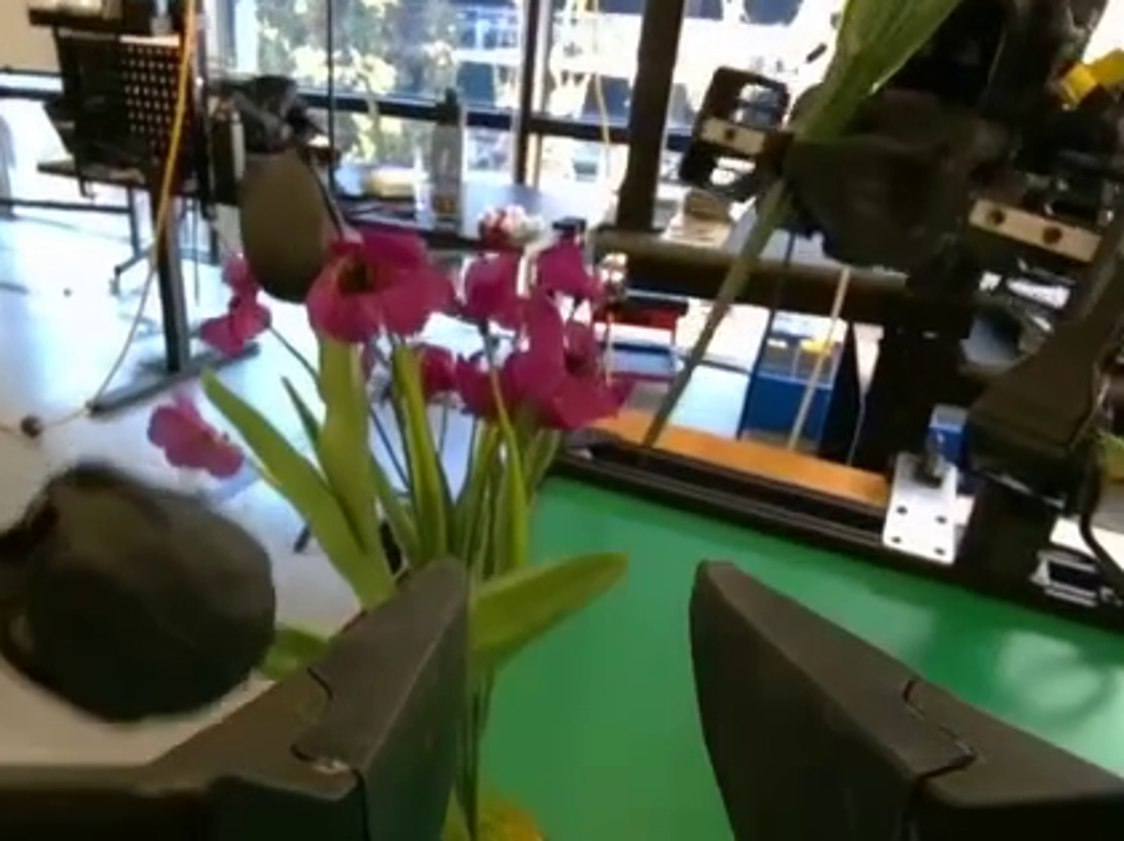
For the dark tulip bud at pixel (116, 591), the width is 4 cm.
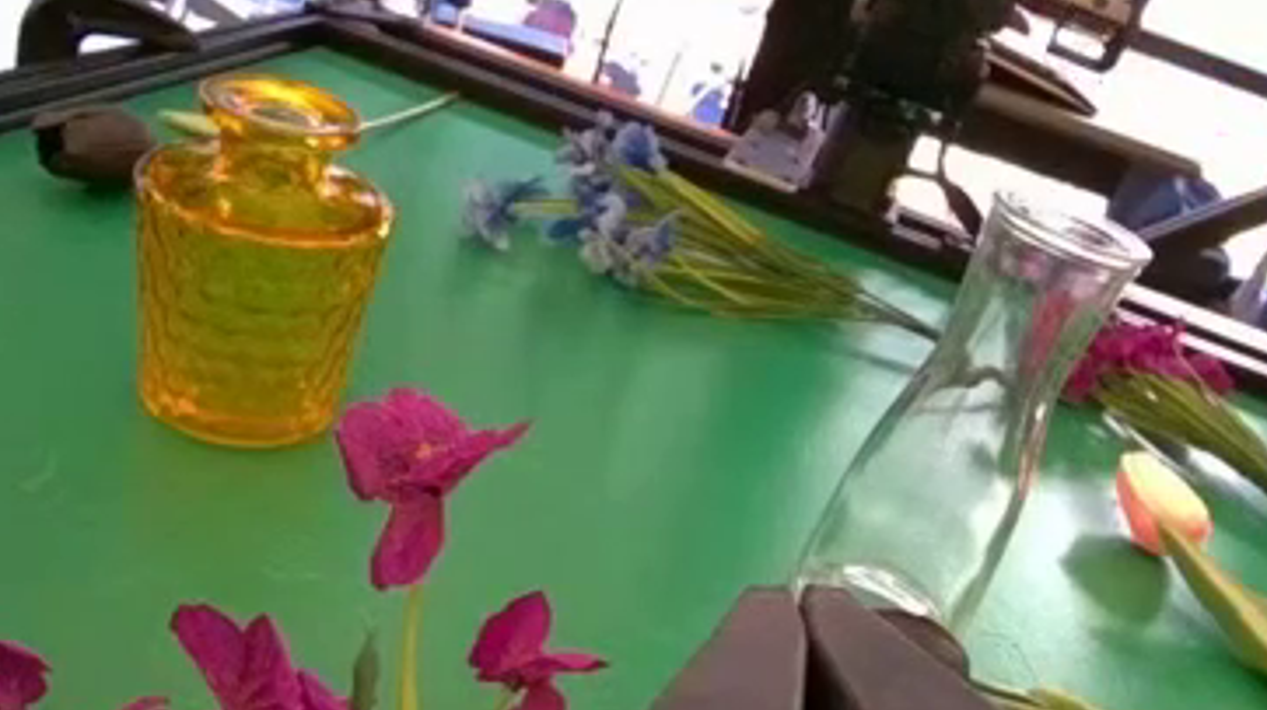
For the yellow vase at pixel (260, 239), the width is 7 cm.
